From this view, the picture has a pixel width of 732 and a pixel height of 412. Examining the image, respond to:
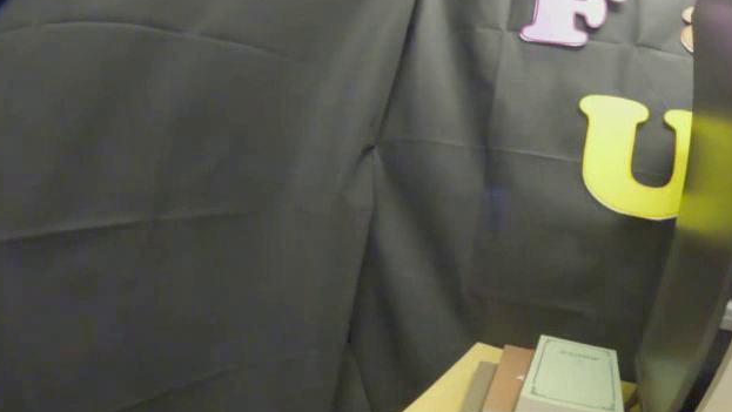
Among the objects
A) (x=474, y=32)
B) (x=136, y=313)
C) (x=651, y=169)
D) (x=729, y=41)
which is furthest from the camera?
(x=474, y=32)

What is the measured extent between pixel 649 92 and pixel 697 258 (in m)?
0.560

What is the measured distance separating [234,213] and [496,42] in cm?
79.0

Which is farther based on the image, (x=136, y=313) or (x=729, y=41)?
(x=136, y=313)

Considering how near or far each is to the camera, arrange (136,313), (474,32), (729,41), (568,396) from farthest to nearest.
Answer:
(474,32) → (136,313) → (568,396) → (729,41)

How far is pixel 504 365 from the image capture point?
2.013 ft

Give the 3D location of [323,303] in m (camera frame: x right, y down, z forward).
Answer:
(-0.106, 0.254, 0.852)

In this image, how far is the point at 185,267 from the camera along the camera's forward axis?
2.124 ft

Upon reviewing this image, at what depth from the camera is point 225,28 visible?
64.1 centimetres

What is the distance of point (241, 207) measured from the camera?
2.361ft

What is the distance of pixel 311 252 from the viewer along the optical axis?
2.719 feet

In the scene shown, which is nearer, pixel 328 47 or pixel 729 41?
pixel 729 41

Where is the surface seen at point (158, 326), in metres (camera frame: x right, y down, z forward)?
(-0.413, 0.232, 0.607)

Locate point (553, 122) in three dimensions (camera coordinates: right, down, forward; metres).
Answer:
(0.430, -0.243, 0.796)

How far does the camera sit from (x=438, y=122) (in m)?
0.904

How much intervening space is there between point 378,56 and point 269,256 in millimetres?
611

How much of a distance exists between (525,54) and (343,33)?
1.510ft

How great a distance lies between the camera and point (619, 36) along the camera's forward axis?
727 mm

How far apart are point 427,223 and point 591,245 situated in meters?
0.402

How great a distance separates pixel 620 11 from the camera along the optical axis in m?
0.727

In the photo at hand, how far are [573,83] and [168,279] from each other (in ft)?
3.306

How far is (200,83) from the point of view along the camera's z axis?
633mm

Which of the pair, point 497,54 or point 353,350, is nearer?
point 497,54
